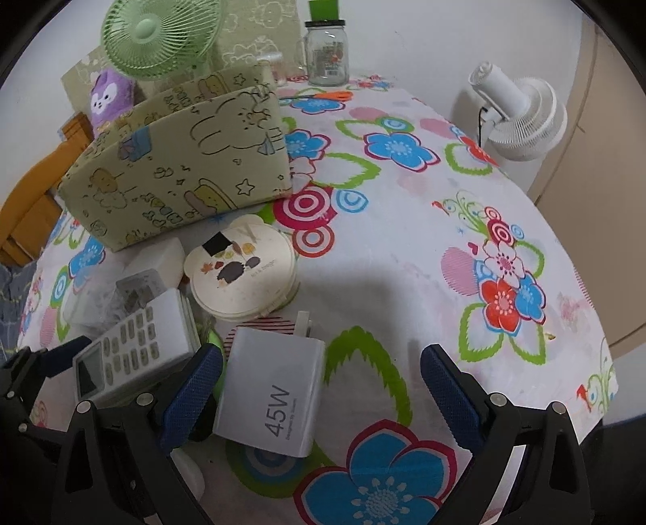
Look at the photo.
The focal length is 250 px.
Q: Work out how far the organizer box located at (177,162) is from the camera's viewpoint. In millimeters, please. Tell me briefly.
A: It's about 138 millimeters away.
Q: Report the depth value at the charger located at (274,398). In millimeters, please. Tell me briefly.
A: The depth is 100 millimeters.
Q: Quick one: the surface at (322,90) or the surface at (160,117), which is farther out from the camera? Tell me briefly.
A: The surface at (322,90) is farther.
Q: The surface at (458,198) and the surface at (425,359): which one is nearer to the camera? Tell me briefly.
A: The surface at (425,359) sits closer.
